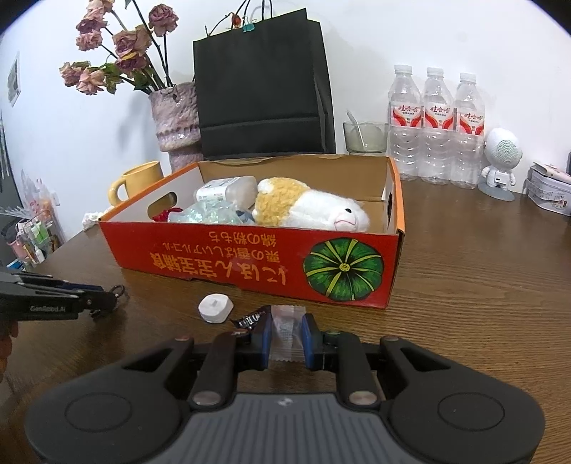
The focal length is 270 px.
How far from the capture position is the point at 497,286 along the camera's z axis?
0.202 meters

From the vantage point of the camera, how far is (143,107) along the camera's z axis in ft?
2.017

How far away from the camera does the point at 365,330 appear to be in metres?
0.189

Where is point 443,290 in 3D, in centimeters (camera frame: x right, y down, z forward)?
(14.4, 3.0, 21.1)

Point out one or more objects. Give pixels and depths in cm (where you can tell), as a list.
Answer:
- glass (363, 137)
- white round cap (215, 307): 21.3 cm
- red cardboard box (249, 257): 21.1 cm
- plush toy (314, 211): 25.0 cm
- black bag (264, 85): 39.1 cm
- clear plastic sachet (287, 332)

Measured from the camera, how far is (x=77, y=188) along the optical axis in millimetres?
957

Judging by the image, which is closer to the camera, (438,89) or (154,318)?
(154,318)

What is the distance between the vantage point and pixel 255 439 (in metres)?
0.043

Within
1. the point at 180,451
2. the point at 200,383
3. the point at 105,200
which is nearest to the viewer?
the point at 180,451

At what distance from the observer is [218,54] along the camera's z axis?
38.3 centimetres

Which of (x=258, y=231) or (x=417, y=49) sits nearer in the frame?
(x=258, y=231)

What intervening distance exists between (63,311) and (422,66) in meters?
0.626

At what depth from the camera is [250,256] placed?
0.210 m

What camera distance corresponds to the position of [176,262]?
9.79 inches

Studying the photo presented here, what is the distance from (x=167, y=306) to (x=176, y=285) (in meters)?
0.030

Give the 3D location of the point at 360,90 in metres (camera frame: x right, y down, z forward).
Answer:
(0.146, -0.329, 0.434)

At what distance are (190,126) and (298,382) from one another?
541 mm

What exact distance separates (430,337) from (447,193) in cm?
33.5
